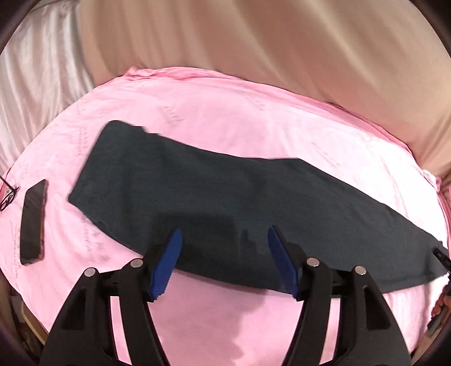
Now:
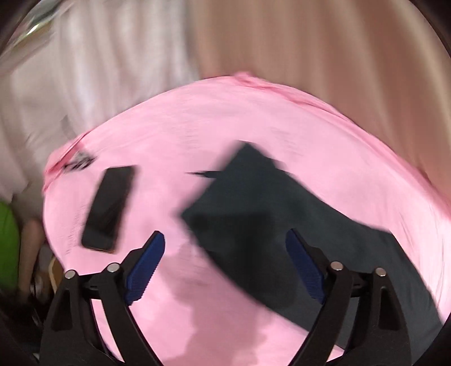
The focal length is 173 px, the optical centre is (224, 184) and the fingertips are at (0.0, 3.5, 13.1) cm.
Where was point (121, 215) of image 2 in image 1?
[43, 223]
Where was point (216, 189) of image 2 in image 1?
[89, 165]
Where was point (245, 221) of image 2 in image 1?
[121, 185]
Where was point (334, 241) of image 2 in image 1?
[220, 180]
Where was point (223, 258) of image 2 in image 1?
[111, 226]
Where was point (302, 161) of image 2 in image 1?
[182, 124]
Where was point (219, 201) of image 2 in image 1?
[93, 174]
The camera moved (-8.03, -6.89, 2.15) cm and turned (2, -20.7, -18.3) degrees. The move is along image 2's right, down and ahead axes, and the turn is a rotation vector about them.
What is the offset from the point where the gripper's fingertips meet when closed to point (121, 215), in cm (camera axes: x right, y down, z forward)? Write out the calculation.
In image 1: (43, 223)
Lens distortion: too large to triangulate
Estimated depth ~ 24.8 cm
Right of the camera ~ -17.2 cm
Down from the camera ~ 5.1 cm
Offset = (right, down, depth) - fingertips = (-17.2, 5.1, 24.8) - (0.0, 3.5, 13.1) = (-17.2, 1.6, 11.7) cm
Between the fingers? no
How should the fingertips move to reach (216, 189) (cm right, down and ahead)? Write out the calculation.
In image 1: (89, 165)
Lens distortion: too large to triangulate
Estimated depth ~ 23.3 cm
Right of the camera = (x - centre x) * depth / focal length = (216 - 224) * 23.3 / 173 = -1.1 cm
Down from the camera = (y - centre y) * depth / focal length = (189 - 184) * 23.3 / 173 = 0.7 cm
Offset = (right, down, depth) - fingertips = (-1.1, 0.7, 23.3) - (0.0, 3.5, 13.1) = (-1.1, -2.8, 10.2) cm
Between the fingers? no
